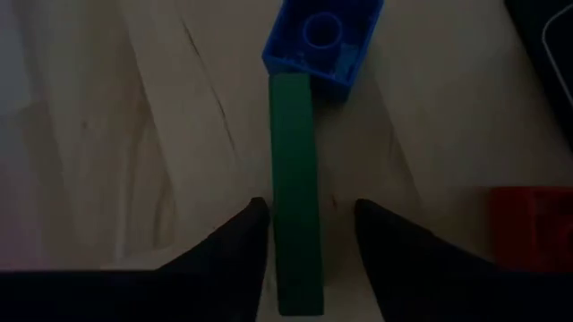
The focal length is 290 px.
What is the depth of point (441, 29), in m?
0.110
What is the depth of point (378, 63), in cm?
11.2
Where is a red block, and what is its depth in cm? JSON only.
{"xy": [530, 209], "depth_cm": 8.7}
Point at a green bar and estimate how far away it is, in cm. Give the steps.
Pixel: (295, 184)
Opposite edges: (274, 195), (317, 193)
Span in pixels = sqrt((317 - 274)^2 + (195 - 193)^2) = 43 px
Physical span: about 1.3 cm
Distance = focal length * physical span / span in pixels = 290 * 1.3 / 43 = 8.8 cm
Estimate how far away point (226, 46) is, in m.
0.120
